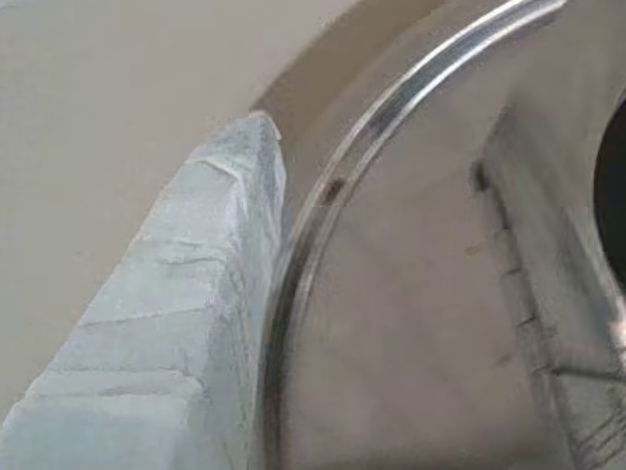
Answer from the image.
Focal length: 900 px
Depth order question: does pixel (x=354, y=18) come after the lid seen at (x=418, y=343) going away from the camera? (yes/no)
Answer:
yes
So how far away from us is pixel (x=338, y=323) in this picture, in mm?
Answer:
227 millimetres
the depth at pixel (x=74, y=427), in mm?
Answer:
71 millimetres
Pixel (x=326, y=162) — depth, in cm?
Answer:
24.2 centimetres
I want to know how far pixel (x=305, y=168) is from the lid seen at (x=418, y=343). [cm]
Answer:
5.8 centimetres
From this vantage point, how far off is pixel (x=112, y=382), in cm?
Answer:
7.5 centimetres
